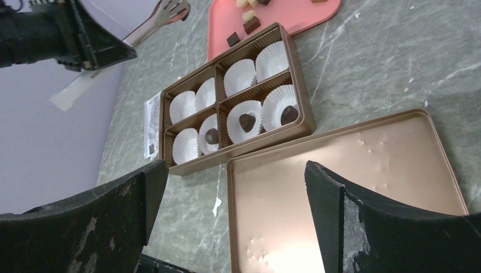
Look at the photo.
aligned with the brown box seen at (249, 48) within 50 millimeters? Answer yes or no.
no
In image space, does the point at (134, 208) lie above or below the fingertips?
below
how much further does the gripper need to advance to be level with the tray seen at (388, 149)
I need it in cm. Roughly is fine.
12 centimeters
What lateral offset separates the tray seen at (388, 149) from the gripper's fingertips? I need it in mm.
right: 197 millimeters
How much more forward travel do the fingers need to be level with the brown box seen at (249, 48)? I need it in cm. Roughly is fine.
35 centimeters
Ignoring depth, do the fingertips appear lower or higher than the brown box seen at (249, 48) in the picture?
lower
